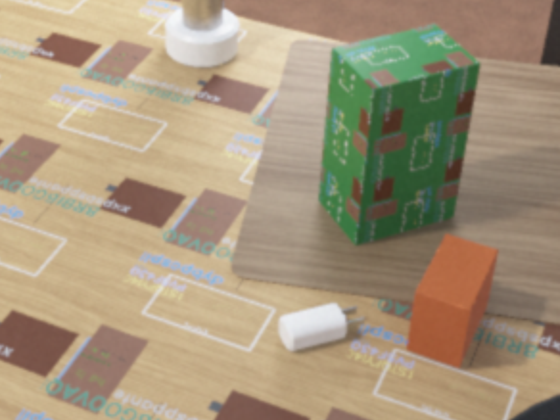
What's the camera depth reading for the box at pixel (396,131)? approx. 94.5 centimetres
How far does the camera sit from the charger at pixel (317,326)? approx. 90.4 centimetres
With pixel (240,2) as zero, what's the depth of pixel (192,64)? approx. -147.6 centimetres
